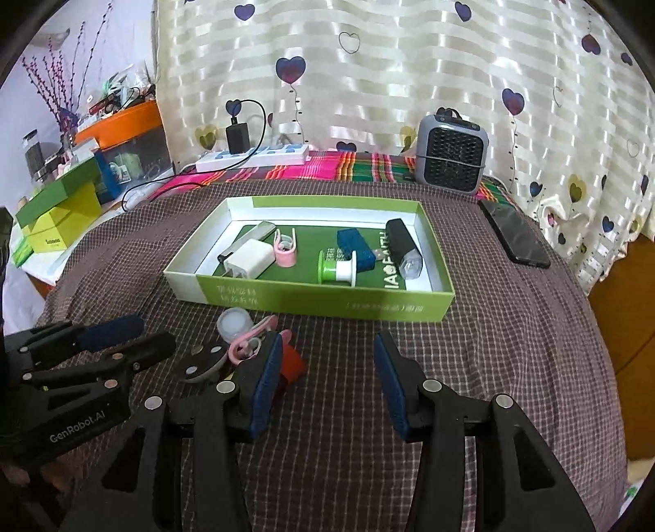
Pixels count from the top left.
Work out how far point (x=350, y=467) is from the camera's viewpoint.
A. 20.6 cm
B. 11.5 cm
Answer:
B.
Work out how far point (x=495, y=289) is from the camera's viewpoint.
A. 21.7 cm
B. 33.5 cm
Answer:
A.
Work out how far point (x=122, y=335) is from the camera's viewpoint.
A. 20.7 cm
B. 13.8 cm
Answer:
B.
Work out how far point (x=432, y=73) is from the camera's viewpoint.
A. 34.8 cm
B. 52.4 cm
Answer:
A.
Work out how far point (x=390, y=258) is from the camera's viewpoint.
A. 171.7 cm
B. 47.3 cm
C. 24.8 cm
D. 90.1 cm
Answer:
C.
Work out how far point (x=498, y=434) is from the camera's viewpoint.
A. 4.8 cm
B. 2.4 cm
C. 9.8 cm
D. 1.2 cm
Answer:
A.
